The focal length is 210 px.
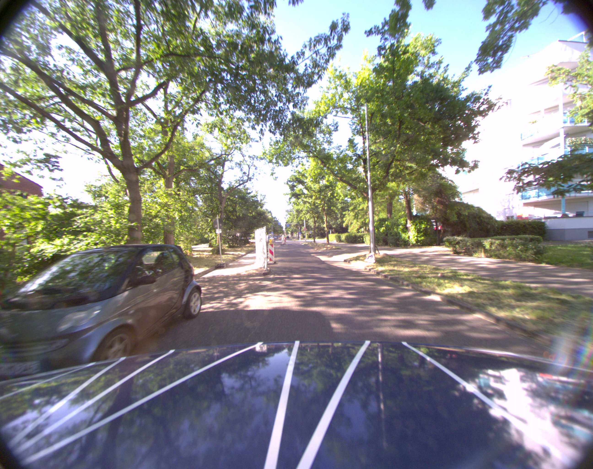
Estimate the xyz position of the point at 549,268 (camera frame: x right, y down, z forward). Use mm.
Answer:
(9559, 1206, 7900)

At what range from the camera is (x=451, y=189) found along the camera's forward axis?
46.6ft

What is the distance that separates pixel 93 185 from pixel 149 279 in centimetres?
2692

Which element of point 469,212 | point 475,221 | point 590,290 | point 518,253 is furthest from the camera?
point 475,221

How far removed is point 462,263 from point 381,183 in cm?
542

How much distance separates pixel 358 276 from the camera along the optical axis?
8.82m

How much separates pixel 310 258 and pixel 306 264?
2.98 metres

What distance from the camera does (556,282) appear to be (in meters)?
6.05

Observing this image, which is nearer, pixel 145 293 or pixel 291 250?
pixel 145 293

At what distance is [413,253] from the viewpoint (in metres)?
14.6

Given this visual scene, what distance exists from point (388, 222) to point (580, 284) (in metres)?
15.5

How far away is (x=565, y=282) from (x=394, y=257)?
7.45 metres

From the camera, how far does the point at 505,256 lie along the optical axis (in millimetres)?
10697

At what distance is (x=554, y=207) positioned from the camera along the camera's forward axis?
1858 cm

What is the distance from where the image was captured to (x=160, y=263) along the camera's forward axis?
12.4 ft

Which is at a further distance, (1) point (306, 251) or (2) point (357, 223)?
(2) point (357, 223)

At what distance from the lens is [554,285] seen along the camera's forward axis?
580 centimetres

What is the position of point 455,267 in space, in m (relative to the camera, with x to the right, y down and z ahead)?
(6.85, 1.33, 9.04)

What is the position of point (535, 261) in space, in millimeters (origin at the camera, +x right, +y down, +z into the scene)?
(9821, 1031, 8586)

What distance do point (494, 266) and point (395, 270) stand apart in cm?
420

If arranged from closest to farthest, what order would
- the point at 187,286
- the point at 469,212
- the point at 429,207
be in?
the point at 187,286 → the point at 469,212 → the point at 429,207

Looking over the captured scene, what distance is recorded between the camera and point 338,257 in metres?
15.1

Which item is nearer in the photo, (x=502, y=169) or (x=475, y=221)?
(x=475, y=221)
